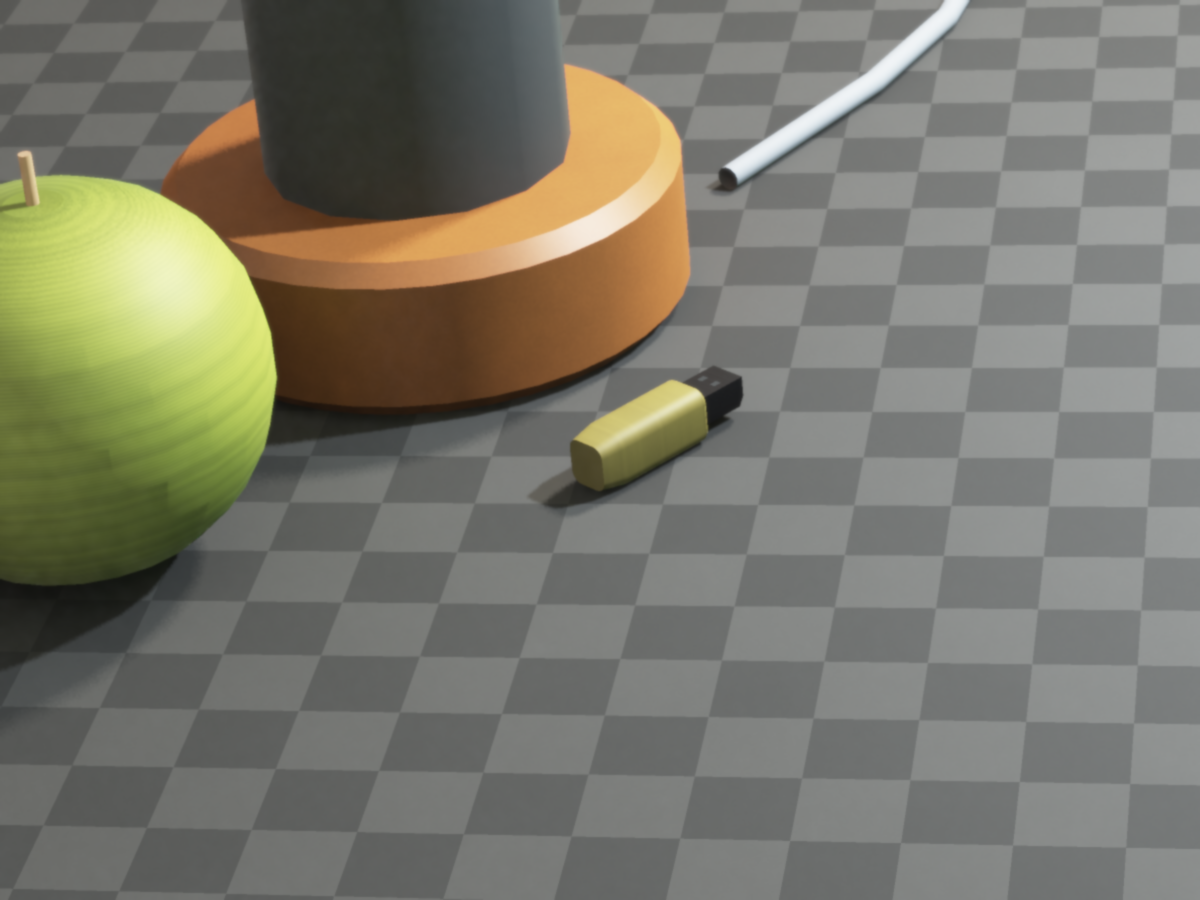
Need depth of the plug located at [653, 428] from the camera. (Unit: m) About 0.769 meters.
Could you figure out which of the point at [16, 174] and the point at [141, 215] is farther away? The point at [16, 174].
Compare the depth of the point at [199, 554] and the point at [574, 57]. Which is farther? The point at [574, 57].
So how far away from us is the point at [1048, 585] in this picture, in m? About 0.724 meters.
Compute the norm of the vector from the plug located at [653, 428] to the point at [1048, 585]. (Unit: m) About 0.090 meters.
Could you estimate how far the point at [1087, 563] is from the camera, in m? About 0.730 meters.
Tell me the distance between the point at [141, 215] and the point at [956, 298]. (Unit: m) About 0.189 meters.
